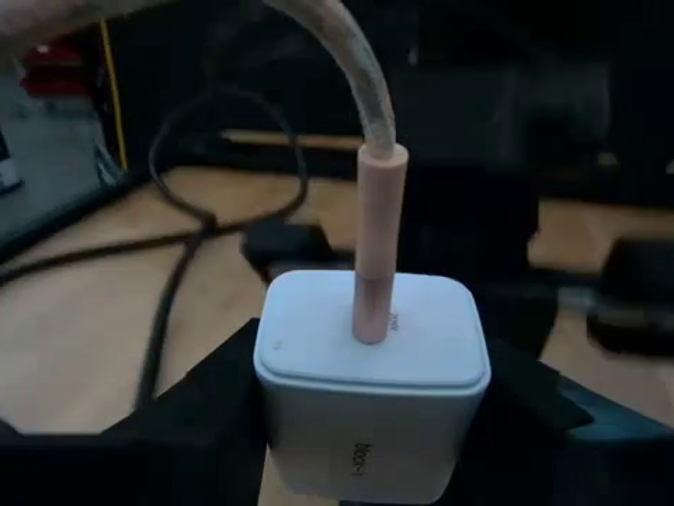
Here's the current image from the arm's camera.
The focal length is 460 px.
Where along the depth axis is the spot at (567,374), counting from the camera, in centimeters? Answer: Roughly 27.3 cm.
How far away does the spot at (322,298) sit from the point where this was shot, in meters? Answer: Roughly 0.089 m.
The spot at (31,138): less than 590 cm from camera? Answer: Yes.
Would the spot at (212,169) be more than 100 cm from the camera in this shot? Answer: No.
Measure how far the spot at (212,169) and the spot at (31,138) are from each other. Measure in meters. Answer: Roughly 3.995 m.
